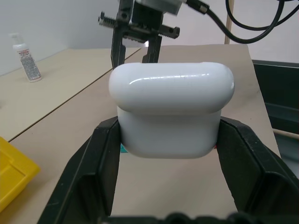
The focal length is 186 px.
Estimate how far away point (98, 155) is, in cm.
6.4
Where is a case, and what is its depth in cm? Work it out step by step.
Location: (170, 111)
Edge pixels: (117, 111), (221, 110)
Size in the image = sqrt((221 - 117)^2 + (111 - 110)^2) = 104 px
Real size: about 4.6 cm
Distance = focal length * real size / size in the image = 186 * 4.6 / 104 = 8.2 cm
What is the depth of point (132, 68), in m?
0.076
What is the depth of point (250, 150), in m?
0.065
